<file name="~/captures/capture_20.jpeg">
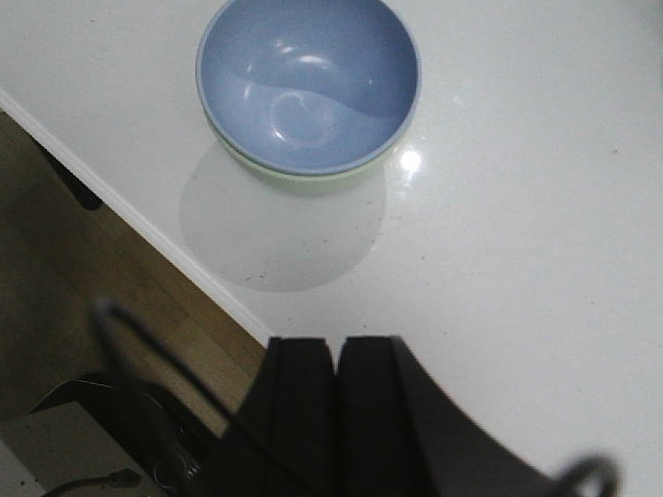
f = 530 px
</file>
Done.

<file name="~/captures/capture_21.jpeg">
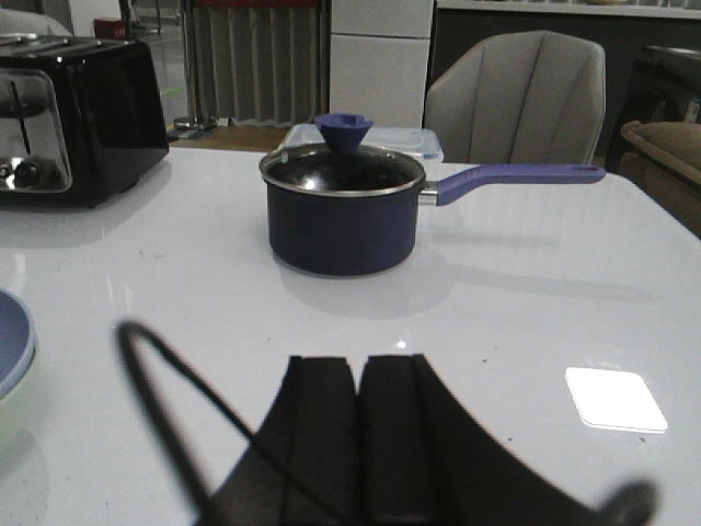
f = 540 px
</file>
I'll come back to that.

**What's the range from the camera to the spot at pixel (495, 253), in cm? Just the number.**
60.2

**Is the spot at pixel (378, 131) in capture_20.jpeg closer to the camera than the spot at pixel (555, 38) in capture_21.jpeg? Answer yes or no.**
Yes.

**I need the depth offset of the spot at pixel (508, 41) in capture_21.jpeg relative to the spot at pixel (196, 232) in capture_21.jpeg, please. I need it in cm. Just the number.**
90.1

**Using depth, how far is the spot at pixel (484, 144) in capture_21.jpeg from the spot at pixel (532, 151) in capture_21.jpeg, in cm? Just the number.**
14.4

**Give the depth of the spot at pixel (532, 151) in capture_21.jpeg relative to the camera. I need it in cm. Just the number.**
152.9

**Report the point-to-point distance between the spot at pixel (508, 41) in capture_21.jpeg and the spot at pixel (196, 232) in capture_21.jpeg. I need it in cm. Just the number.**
123.5

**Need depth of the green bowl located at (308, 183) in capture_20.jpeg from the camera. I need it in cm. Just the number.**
31.0

